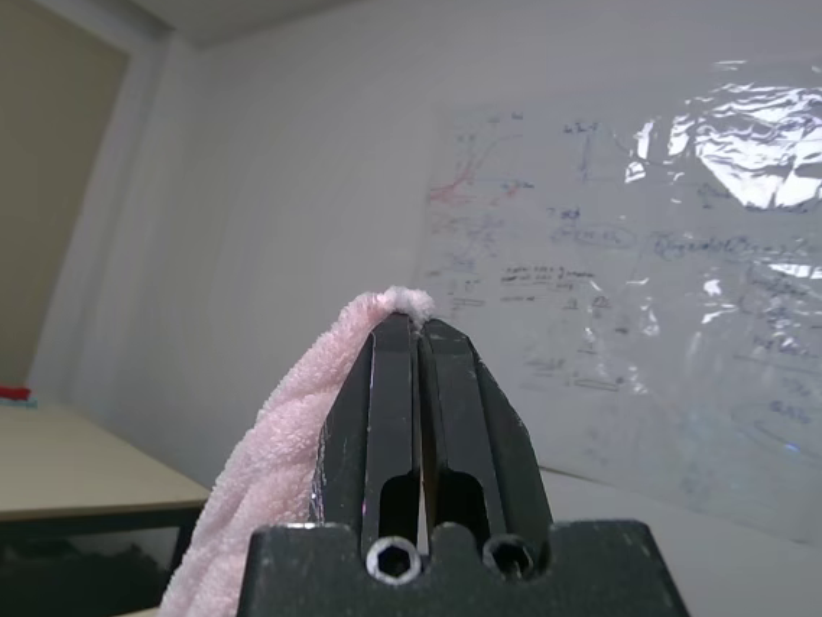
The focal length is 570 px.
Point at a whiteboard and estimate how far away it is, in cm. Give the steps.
Position in the image: (652, 240)
Endpoints: (619, 90), (619, 484)
Size in the image = 484 − 90 = 394 px
Physical size ≈ 92.9 cm
Depth = focal length × physical size ÷ size in the image = 570 × 92.9 ÷ 394 = 134.4 cm
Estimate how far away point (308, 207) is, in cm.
198.3
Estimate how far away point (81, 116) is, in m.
2.465
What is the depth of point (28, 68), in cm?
229.5
